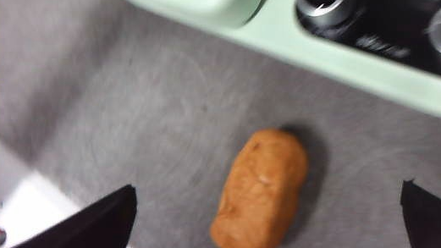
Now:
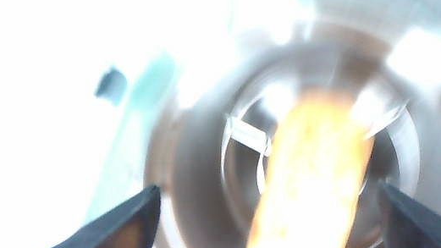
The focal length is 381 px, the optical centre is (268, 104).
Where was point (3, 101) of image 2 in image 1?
out of view
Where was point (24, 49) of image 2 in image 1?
out of view
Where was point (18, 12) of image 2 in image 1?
out of view
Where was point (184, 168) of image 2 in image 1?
out of view
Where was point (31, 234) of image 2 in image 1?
out of view
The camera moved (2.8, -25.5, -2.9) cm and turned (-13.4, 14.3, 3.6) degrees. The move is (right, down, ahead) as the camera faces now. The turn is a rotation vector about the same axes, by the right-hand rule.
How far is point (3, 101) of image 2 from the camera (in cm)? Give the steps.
Same point in image 1: out of view, so can't triangulate
Depth ≈ 25.2 cm
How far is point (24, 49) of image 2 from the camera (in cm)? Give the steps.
Same point in image 1: out of view, so can't triangulate
Depth ≈ 24.9 cm
